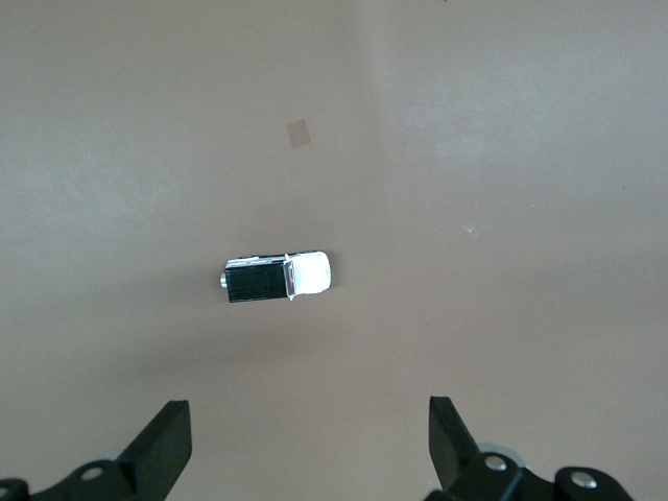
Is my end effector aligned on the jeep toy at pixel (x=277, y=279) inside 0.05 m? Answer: no
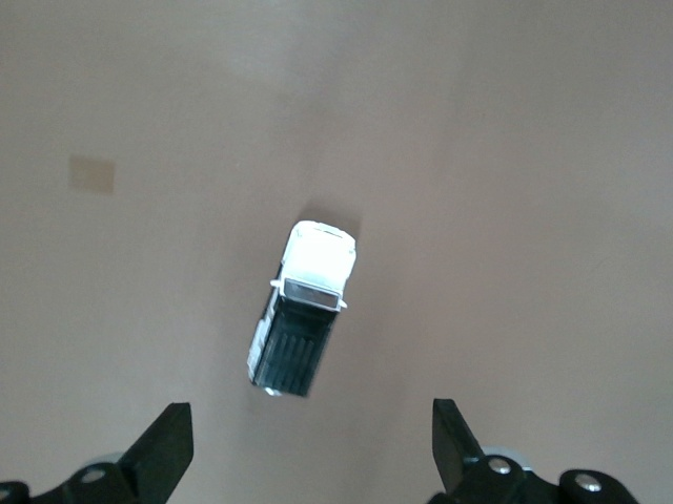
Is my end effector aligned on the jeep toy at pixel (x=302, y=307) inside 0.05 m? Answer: yes
